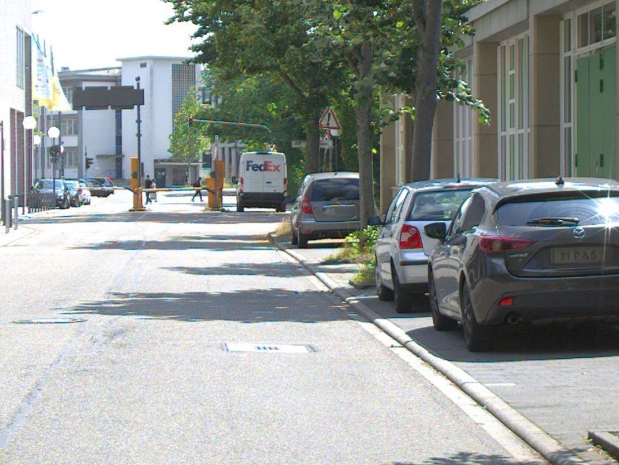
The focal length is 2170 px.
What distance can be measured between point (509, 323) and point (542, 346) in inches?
30.9

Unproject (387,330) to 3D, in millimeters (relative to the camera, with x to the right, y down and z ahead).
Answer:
(795, 995, 22209)

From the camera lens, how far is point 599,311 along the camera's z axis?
18.1 meters

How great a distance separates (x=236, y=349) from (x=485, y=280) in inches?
89.5

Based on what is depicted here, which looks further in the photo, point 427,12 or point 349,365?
point 427,12

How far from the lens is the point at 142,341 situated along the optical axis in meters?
20.0

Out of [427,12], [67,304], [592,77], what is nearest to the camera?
[67,304]

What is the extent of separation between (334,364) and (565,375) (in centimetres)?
226

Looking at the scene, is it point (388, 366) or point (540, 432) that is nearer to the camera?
point (540, 432)

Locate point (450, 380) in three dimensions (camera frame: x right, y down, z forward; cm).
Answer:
(107, 112, 1662)

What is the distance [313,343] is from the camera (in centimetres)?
2009

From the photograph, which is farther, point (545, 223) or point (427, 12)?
point (427, 12)

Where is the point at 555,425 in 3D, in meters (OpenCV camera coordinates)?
(1.52, 1.18, 13.48)

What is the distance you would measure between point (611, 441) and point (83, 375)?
17.8ft

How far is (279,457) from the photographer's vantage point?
39.5 ft

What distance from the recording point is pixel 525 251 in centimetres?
1813

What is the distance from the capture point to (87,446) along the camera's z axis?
1224 cm

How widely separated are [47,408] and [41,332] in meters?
7.07

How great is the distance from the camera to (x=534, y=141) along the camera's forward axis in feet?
142

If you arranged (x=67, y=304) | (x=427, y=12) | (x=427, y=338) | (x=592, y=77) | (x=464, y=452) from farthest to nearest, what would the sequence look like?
(x=592, y=77) → (x=427, y=12) → (x=67, y=304) → (x=427, y=338) → (x=464, y=452)

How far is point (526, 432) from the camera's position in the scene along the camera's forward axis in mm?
13456

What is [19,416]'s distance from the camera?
13.8 meters

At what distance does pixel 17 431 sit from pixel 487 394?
12.4 ft
